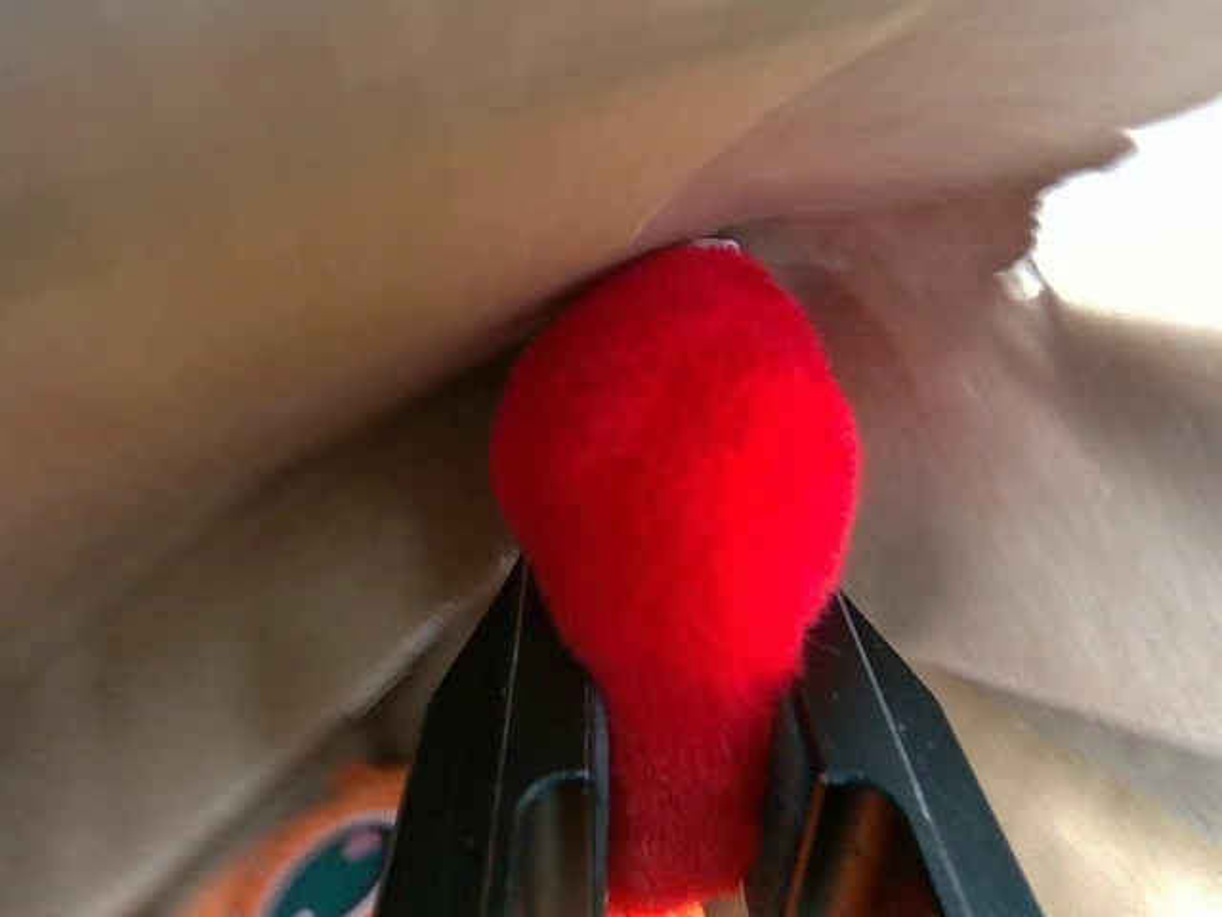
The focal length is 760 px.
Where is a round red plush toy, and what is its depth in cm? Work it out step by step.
Position in the image: (673, 461)
Endpoints: (621, 269), (763, 765)
Apparent size = sqrt((763 - 621)^2 + (765 - 269)^2) = 516 px
Actual size ≈ 4.6 cm
Distance = focal length * actual size / apparent size = 760 * 4.6 / 516 = 6.8 cm
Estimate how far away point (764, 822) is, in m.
0.066
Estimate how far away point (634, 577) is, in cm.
6.3
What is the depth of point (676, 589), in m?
0.062
